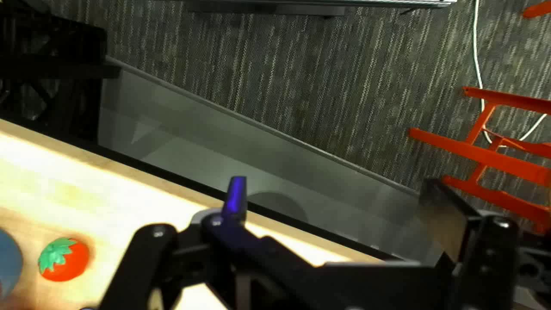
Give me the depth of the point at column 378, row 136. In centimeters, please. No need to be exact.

138 cm

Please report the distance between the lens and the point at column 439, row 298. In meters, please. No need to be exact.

0.08 m

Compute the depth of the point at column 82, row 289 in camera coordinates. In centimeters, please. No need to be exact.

39 cm

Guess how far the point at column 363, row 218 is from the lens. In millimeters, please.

1476 mm

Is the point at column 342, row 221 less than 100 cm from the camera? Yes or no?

No

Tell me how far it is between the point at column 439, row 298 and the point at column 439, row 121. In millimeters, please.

1461 mm

